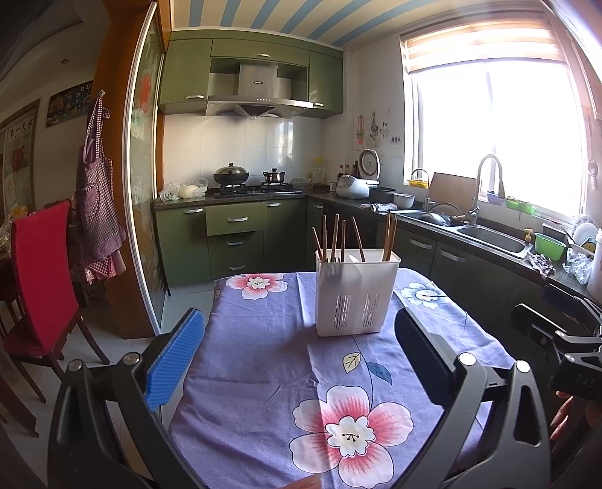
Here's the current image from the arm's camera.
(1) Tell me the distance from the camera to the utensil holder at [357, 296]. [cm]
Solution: about 38.9 cm
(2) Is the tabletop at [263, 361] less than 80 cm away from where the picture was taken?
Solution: yes
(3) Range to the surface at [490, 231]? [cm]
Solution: about 95.4 cm
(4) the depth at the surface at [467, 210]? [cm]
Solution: about 112.9 cm
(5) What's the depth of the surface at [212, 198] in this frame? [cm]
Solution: about 175.9 cm
